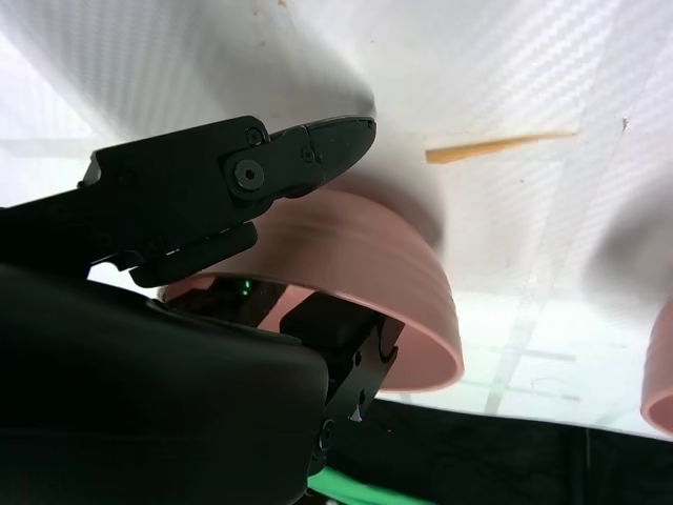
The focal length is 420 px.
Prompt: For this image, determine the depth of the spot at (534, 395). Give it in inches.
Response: 13.2 in

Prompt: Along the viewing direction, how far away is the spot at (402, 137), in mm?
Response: 139 mm

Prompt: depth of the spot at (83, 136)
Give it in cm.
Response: 17.3 cm

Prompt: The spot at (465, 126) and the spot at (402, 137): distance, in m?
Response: 0.021 m

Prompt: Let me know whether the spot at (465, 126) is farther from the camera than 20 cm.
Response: No

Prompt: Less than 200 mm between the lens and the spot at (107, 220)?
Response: Yes

